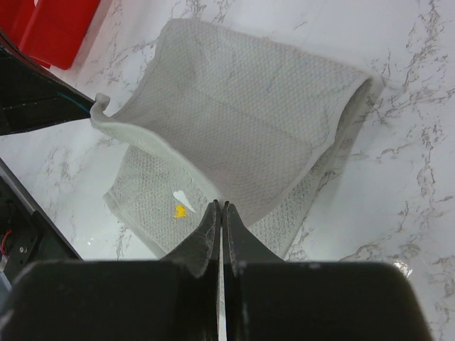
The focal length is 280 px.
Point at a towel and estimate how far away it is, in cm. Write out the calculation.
Location: (232, 116)
Endpoints: (94, 104), (317, 181)
Span in the image = √((317 - 94)² + (181 - 104)²) = 236 px
Real span ≈ 23.0 cm
Distance = focal length · real span / span in the image = 280 · 23.0 / 236 = 27.3 cm
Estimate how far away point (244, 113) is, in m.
0.276
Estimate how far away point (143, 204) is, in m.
0.330
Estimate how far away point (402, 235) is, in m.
0.209
